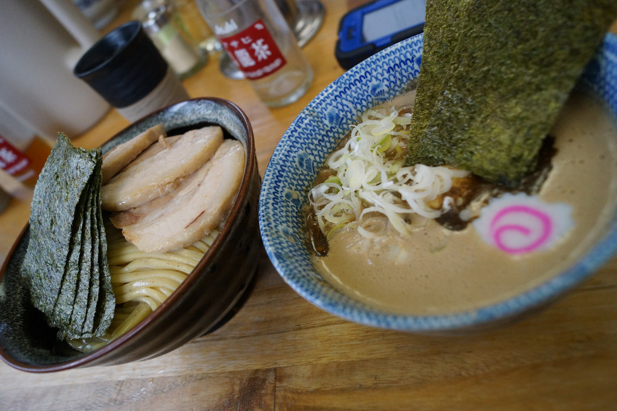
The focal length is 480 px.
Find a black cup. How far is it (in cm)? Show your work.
Position in the image: (122, 66)
Edge pixels: (83, 80), (159, 52)
Size in the image = sqrt((159 - 83)**2 + (80 - 52)**2) = 81 px
Physical size ~ 6.5 cm
Distance from the camera = focal length * physical size / size in the image = 480 * 6.5 / 81 = 38.5 cm
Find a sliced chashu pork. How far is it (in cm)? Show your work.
Position in the image: (161, 170)
Edge pixels: (103, 206), (221, 133)
Size in the image = sqrt((221 - 103)**2 + (206 - 133)**2) = 139 px
Physical size ~ 8.6 cm
Distance from the camera = focal length * physical size / size in the image = 480 * 8.6 / 139 = 29.7 cm
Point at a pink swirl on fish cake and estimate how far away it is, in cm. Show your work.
Position in the image: (522, 223)
Edge pixels: (473, 225), (573, 222)
Size in the image = sqrt((573 - 473)**2 + (225 - 222)**2) = 100 px
Physical size ~ 4.2 cm
Distance from the camera = focal length * physical size / size in the image = 480 * 4.2 / 100 = 20.2 cm
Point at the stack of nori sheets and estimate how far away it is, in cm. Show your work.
Position in the image: (69, 244)
Edge pixels: (64, 135), (75, 336)
Size in the image = sqrt((75 - 64)**2 + (336 - 135)**2) = 201 px
Physical size ~ 11.4 cm
Distance from the camera = focal length * physical size / size in the image = 480 * 11.4 / 201 = 27.2 cm
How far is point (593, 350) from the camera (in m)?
0.199
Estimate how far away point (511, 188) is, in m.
0.215
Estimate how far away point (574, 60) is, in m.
0.186
